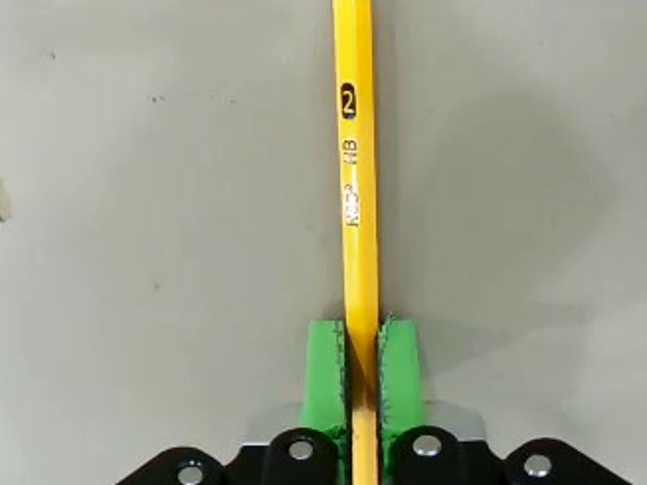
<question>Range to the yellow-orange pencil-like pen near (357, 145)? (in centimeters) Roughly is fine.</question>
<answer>14 centimeters, roughly.</answer>
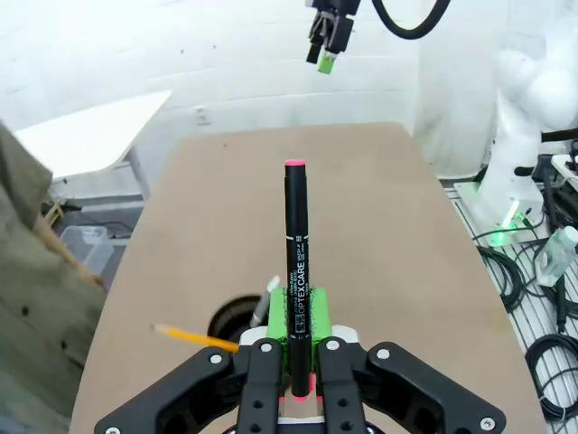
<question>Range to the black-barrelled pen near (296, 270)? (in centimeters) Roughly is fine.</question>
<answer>12 centimeters, roughly.</answer>
